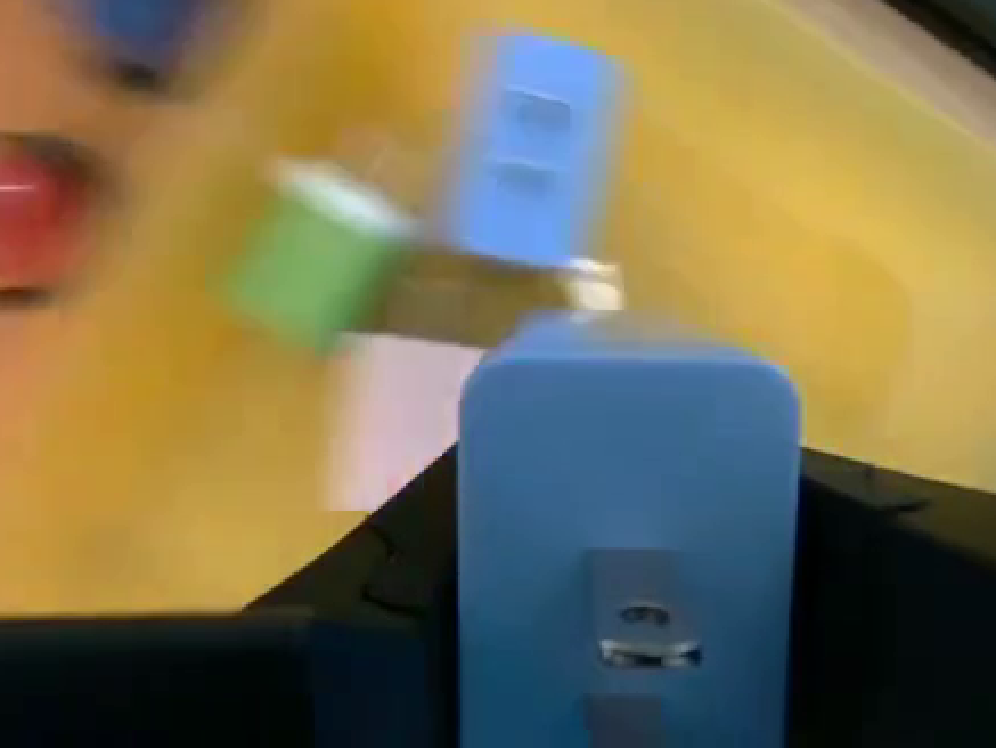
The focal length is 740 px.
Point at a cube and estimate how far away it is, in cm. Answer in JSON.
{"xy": [627, 525], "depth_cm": 6.6}
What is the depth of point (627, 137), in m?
0.210
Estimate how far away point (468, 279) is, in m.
0.209
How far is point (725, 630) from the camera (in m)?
0.068
